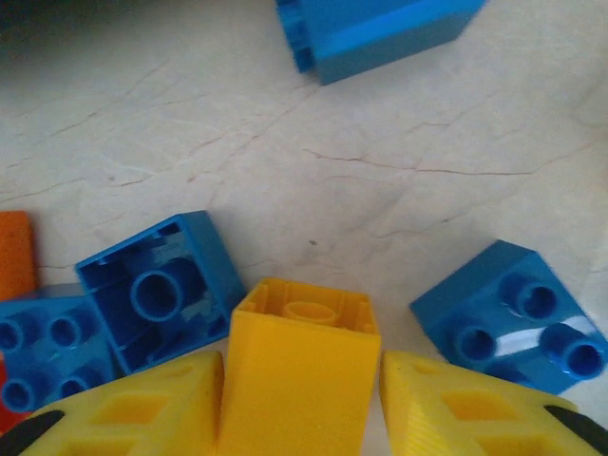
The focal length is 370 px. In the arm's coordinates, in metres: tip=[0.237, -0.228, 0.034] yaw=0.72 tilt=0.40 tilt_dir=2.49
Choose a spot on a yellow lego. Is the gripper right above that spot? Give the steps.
Yellow lego: at (305, 342)
Spot straight below the gripper: (301, 370)
Gap right in the image ≈ 0.003 m
Gap up in the image ≈ 0.014 m
Image right, in the arm's axes = (cos(yaw), sin(yaw)) = (cos(0.72), sin(0.72)) = (0.752, 0.659)
Image up, in the arm's axes = (-sin(yaw), cos(yaw)) = (-0.659, 0.752)
Move = gap right * image right + gap up * image up = 0.003 * (0.752, 0.659) + 0.014 * (-0.659, 0.752) = (-0.007, 0.013) m
New position = tip + move = (0.237, -0.228) + (-0.007, 0.013) = (0.230, -0.215) m
Length of the move = sqrt((-0.007)^2 + 0.013^2) = 0.015 m
Lined up (within 0.02 m)? 0.015 < 0.02, so yes
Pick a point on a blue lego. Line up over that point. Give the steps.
Blue lego: at (501, 318)
Spot straight below the gripper: (301, 370)
Gap right in the image ≈ 0.047 m
Gap up in the image ≈ 0.014 m
Image right, in the arm's axes = (cos(yaw), sin(yaw)) = (cos(0.72), sin(0.72)) = (0.752, 0.659)
Image up, in the arm's axes = (-sin(yaw), cos(yaw)) = (-0.659, 0.752)
Move = gap right * image right + gap up * image up = 0.047 * (0.752, 0.659) + 0.014 * (-0.659, 0.752) = (0.026, 0.042) m
New position = tip + move = (0.237, -0.228) + (0.026, 0.042) = (0.263, -0.186) m
Length of the move = sqrt(0.026^2 + 0.042^2) = 0.049 m
Lined up before the move (within 0.02 m)? 0.049 >= 0.02, so no
